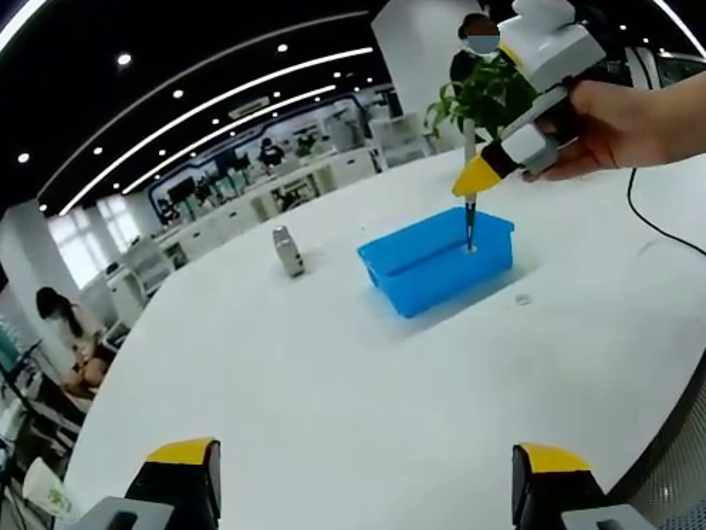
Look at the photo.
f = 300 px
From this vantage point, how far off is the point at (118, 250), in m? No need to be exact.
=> About 4.51 m.
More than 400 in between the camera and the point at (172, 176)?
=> No.
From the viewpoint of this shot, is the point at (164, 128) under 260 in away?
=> Yes.
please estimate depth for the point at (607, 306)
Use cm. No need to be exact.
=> About 21 cm.
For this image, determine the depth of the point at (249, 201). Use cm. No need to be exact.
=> About 257 cm.
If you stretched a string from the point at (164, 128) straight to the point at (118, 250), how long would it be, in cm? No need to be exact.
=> About 249 cm.
